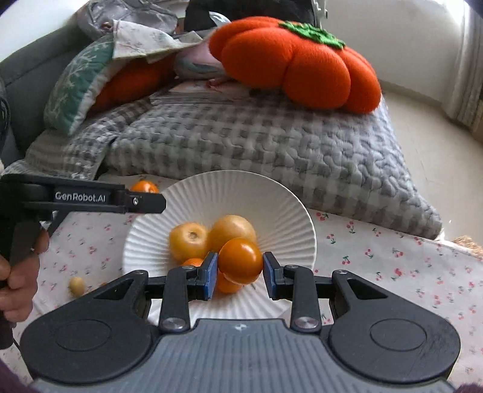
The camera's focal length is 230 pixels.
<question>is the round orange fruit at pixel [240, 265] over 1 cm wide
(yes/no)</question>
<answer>yes</answer>
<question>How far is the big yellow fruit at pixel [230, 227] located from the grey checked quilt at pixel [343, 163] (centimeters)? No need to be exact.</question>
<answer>Around 17 cm, point to point.</answer>
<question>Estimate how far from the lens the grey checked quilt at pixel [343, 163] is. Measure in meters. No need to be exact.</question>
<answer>I'd say 0.27 m.</answer>
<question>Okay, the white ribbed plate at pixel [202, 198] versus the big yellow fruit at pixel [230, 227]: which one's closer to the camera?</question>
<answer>Pretty sure it's the big yellow fruit.</answer>
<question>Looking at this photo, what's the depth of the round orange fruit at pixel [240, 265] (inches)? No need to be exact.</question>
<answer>Somewhere near 5 in.</answer>
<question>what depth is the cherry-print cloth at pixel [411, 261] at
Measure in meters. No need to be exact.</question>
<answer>Its depth is about 0.22 m.</answer>
